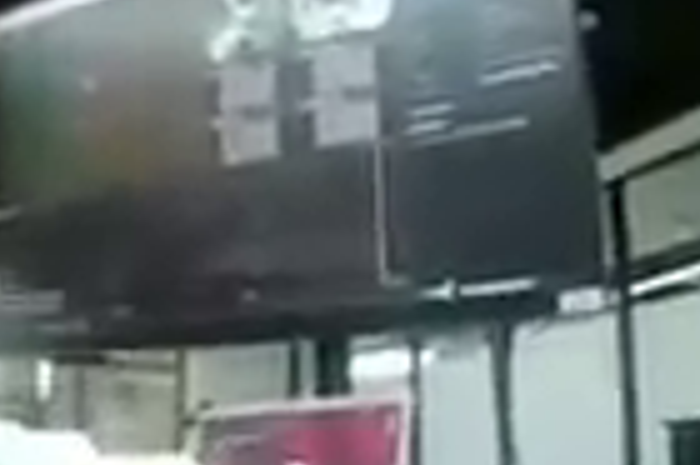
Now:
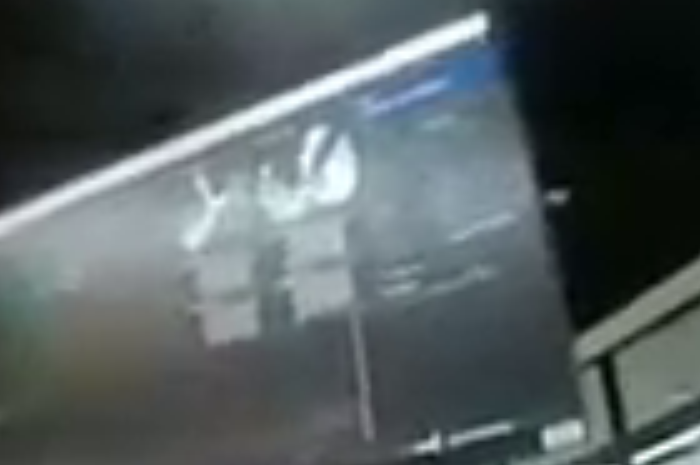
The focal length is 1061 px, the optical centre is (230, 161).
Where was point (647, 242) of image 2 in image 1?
[673, 74]
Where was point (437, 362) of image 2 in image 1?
[458, 207]
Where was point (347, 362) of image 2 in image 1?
[366, 195]
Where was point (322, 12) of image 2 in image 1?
out of view
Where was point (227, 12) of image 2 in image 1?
out of view
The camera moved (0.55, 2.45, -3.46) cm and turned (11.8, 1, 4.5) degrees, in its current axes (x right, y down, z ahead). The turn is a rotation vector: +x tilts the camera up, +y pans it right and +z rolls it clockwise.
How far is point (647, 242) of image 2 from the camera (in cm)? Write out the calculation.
Same point in image 1: (673, 74)
Lens distortion: too large to triangulate
Estimated depth ≈ 403.4 cm
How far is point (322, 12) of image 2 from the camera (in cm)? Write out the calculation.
Same point in image 1: out of view, so can't triangulate
Estimated depth ≈ 278.9 cm
